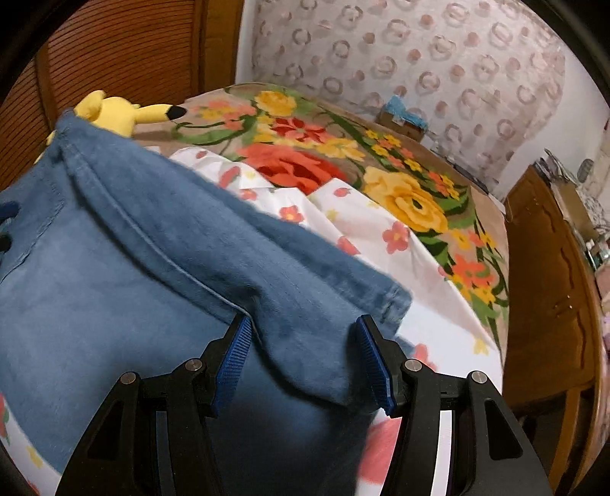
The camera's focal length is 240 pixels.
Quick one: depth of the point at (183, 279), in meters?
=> 0.120 m.
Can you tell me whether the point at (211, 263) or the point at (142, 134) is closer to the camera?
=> The point at (211, 263).
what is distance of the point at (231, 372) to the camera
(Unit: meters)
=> 0.078 m.
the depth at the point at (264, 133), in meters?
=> 0.662 m.
